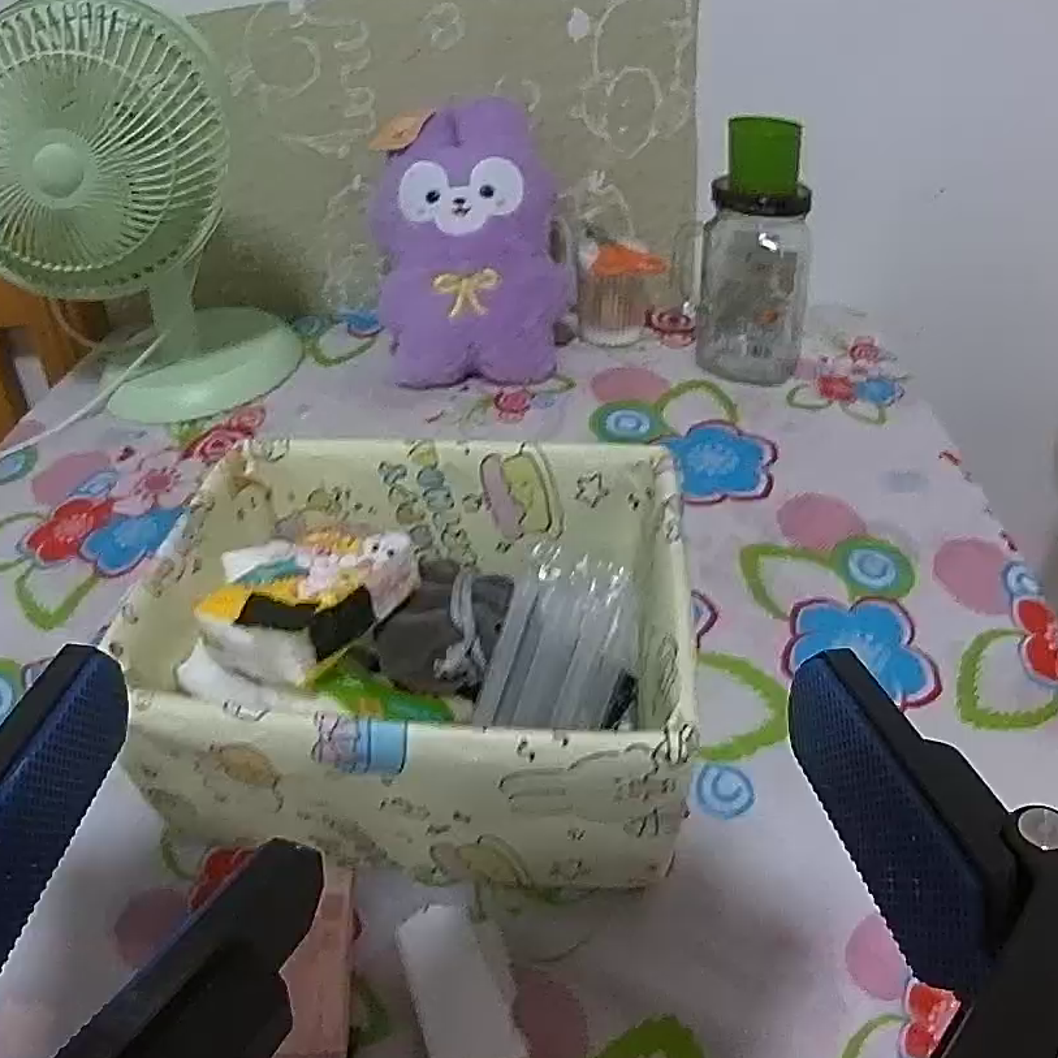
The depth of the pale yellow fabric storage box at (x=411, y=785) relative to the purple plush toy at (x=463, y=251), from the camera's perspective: closer.
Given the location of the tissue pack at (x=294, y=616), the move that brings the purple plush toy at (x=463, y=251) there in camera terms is 6.0 cm left, 18.6 cm down and 29.5 cm back.
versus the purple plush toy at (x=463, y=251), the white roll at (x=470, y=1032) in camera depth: closer
